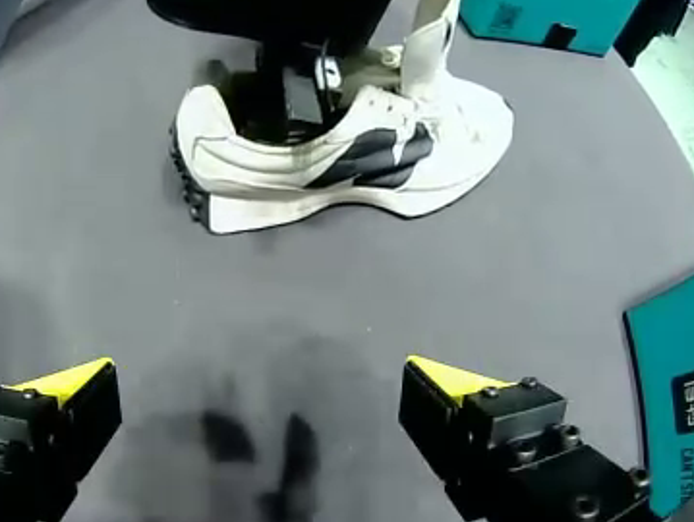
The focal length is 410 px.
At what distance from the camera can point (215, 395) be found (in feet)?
0.831

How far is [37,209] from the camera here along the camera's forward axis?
267 mm

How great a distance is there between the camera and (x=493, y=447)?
0.076 m

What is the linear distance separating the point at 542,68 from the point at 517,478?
21.64 inches

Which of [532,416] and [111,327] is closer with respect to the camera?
[532,416]

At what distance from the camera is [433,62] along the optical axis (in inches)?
8.88

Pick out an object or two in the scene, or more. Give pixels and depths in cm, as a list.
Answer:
- tongue [435,22]: 20.0 cm

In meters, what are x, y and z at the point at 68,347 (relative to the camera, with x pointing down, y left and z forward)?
(0.067, 0.192, 0.238)

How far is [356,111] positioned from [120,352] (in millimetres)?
225

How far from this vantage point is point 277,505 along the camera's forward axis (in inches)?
9.24

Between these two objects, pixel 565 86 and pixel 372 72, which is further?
pixel 565 86

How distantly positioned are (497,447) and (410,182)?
248mm

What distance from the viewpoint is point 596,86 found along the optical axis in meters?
0.487

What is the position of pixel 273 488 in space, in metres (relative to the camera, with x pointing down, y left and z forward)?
(0.151, 0.040, 0.239)

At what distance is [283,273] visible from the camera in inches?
11.61

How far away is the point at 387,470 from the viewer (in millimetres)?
258

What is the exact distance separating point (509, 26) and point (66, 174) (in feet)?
1.767

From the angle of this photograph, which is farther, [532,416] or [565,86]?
[565,86]
